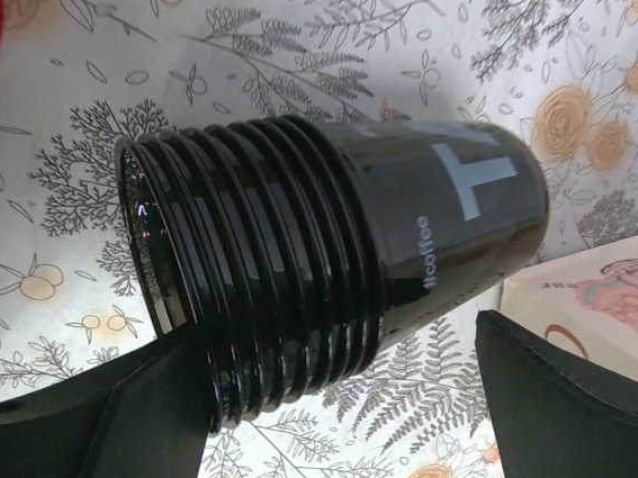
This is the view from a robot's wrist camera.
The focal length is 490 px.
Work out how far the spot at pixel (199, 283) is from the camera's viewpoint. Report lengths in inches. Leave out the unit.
4.7
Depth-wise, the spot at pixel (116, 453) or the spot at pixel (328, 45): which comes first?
spot at pixel (116, 453)
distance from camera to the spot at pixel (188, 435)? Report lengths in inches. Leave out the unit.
4.7
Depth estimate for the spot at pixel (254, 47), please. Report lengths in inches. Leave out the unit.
7.1
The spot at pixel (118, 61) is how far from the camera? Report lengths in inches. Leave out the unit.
6.6
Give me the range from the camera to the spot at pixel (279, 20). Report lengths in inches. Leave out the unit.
7.1
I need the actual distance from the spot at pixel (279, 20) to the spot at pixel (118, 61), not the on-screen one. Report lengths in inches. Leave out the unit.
2.3
